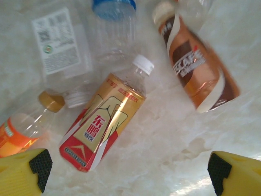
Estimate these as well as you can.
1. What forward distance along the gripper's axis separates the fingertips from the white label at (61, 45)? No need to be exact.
Roughly 0.18 m.
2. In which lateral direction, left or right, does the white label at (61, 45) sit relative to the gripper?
Easy: left.
